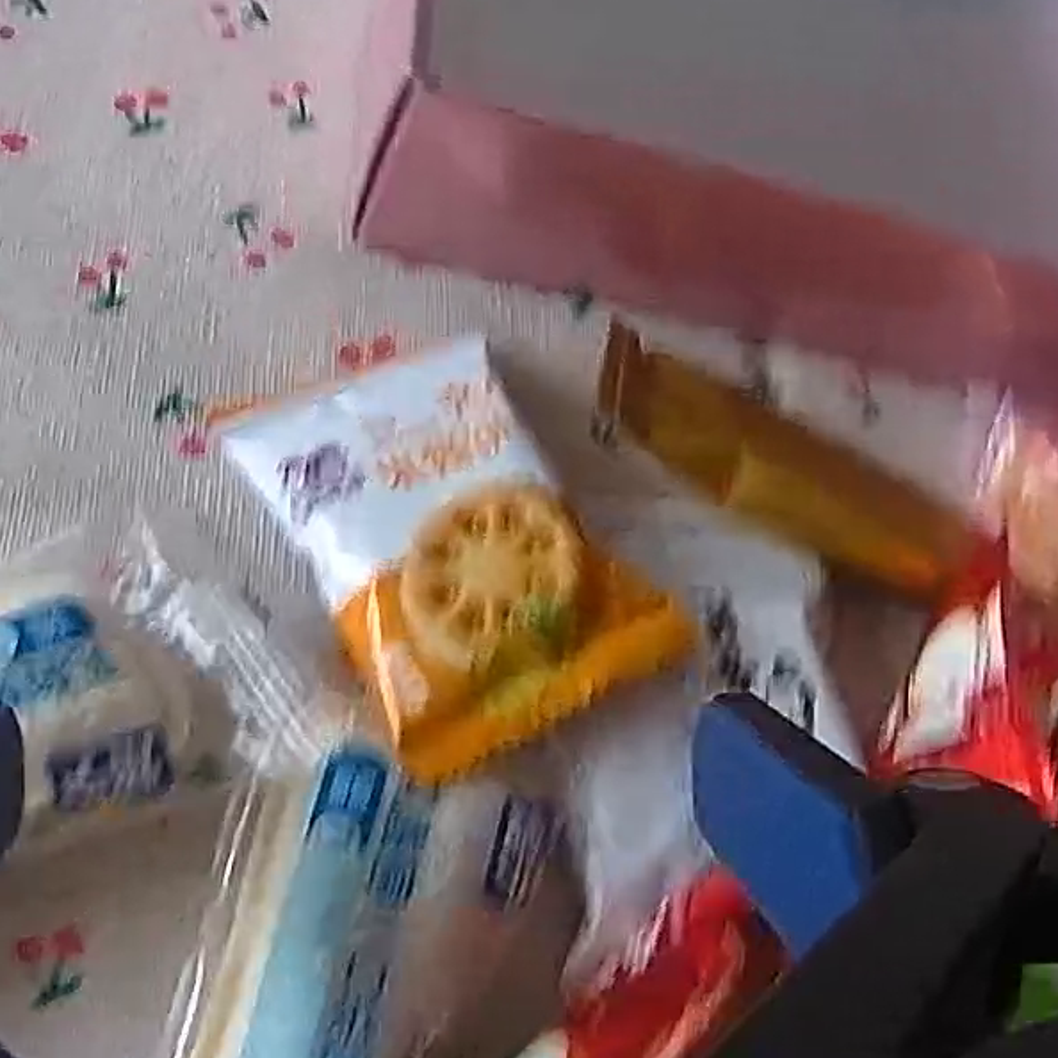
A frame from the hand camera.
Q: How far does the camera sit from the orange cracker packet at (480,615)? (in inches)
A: About 7.4 in.
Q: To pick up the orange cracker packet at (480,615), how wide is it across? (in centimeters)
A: About 3.9 cm.
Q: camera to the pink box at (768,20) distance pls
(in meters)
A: That's 0.304 m.
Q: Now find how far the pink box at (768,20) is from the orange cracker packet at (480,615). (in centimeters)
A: 19.0 cm
